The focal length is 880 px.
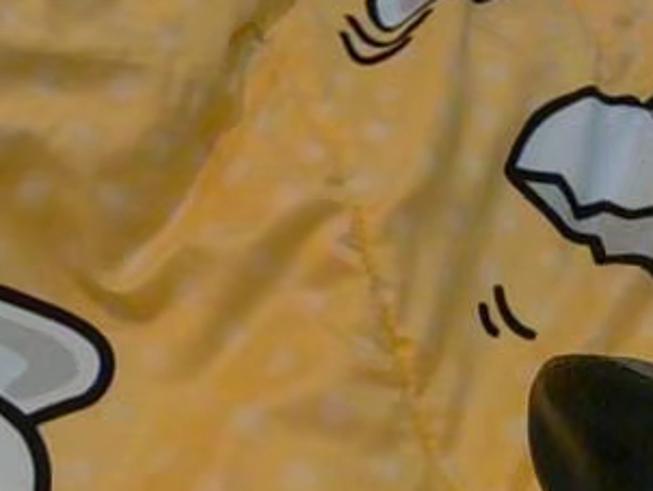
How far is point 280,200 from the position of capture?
1.139 ft

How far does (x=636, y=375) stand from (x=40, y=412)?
0.819ft

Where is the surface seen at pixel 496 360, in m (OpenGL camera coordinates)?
(0.061, -0.043, -0.336)

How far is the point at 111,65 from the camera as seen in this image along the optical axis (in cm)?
34.8

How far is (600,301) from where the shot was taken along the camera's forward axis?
357 millimetres

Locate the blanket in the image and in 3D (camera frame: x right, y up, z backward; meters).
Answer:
(321,325), at (-0.003, -0.031, -0.338)

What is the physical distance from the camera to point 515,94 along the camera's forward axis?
0.395 meters

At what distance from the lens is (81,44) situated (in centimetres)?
34.5

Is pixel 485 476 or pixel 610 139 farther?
pixel 610 139

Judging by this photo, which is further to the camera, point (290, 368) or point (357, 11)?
point (357, 11)

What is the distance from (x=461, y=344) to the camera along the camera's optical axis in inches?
13.37

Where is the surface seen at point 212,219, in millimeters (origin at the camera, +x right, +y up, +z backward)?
(-44, 10, -339)

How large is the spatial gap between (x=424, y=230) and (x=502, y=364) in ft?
0.202

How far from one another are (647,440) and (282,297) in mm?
256

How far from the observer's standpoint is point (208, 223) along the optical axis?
1.107ft

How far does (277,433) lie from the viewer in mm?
302

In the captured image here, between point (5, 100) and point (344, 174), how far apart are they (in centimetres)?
13.5
